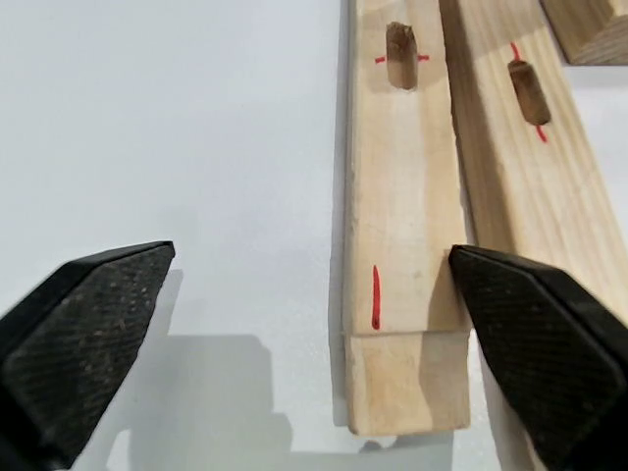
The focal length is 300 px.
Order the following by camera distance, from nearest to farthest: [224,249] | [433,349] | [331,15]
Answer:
[433,349] → [224,249] → [331,15]

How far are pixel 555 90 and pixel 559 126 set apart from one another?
0.69 inches

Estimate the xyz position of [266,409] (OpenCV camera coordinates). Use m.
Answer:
(-0.016, 0.056, 0.100)

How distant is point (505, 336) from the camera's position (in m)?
0.072

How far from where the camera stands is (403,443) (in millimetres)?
97

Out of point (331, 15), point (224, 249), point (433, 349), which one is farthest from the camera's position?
point (331, 15)

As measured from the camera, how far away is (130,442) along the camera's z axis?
3.78 inches

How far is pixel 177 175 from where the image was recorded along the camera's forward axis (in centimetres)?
12.7

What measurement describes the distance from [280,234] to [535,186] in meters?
0.093

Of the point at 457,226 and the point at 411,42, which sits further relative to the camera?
the point at 411,42

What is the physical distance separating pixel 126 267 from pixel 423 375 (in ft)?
0.288

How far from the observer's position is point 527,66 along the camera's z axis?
12.2cm

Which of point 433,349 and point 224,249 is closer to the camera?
point 433,349

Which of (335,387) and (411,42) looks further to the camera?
(411,42)

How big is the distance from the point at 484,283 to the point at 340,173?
0.070 metres

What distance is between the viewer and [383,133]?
0.370ft

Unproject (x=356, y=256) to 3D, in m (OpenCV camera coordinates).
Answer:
(0.015, 0.004, 0.100)

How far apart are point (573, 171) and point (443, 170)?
0.046 metres

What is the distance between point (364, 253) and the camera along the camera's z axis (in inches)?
3.92

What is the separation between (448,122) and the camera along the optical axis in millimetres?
115

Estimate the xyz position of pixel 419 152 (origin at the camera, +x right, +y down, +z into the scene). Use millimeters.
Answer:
(40, -34, 110)

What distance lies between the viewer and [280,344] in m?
0.106
